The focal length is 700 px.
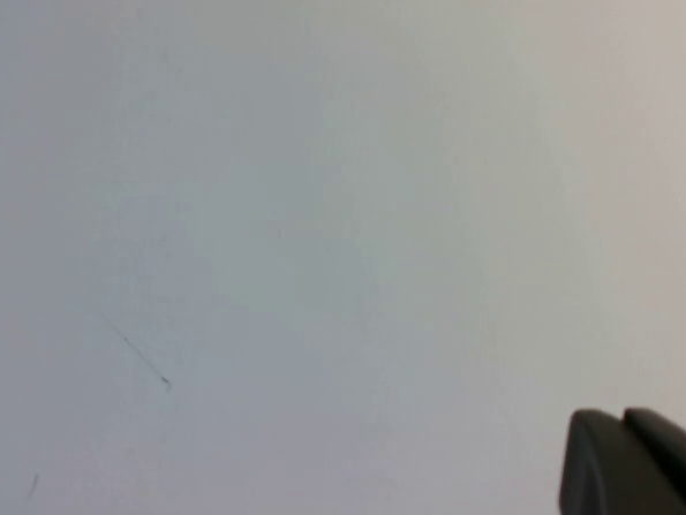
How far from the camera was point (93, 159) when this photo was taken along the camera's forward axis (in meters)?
0.585

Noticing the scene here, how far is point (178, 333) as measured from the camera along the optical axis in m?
0.594

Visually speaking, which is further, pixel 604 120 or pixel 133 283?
pixel 133 283

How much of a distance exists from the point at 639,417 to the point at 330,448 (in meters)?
0.506

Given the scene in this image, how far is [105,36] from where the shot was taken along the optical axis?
57.4 centimetres

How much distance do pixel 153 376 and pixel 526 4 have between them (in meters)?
0.424

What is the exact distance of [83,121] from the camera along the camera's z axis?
583 mm

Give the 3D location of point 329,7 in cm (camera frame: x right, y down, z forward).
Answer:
(-1.1, -19.6, 55.7)

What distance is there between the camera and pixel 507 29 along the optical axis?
0.544 metres

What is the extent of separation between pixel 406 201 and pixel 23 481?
41.6 cm

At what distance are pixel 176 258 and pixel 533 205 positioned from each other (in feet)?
0.966

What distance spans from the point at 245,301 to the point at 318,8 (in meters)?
0.243

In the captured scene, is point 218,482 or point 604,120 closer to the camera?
point 604,120

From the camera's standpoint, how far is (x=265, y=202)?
57.7 centimetres

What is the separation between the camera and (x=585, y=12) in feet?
1.758

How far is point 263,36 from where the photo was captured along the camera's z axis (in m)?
0.564

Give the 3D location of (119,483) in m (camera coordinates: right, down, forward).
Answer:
(-0.195, 0.197, 0.610)

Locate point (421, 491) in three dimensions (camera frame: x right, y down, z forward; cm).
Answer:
(6.6, 19.9, 59.2)

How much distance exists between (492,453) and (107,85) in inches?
17.28

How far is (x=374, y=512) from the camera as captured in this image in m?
0.596
